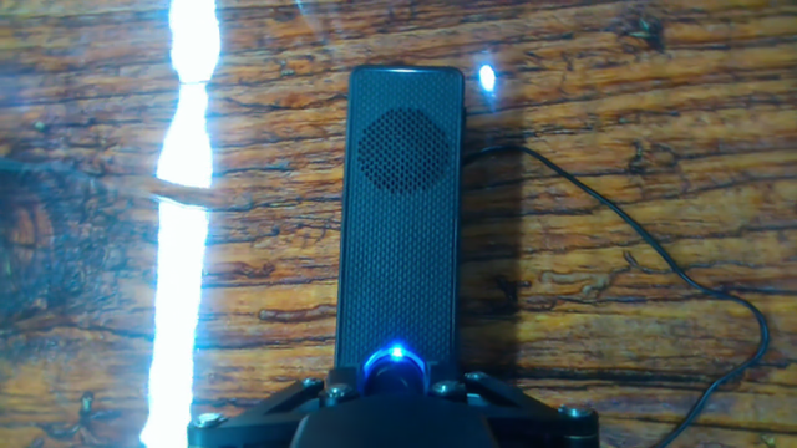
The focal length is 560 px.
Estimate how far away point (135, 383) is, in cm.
33.6
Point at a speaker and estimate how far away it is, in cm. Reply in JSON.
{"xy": [400, 238], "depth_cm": 26.9}
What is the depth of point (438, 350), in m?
0.26
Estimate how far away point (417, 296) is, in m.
0.27
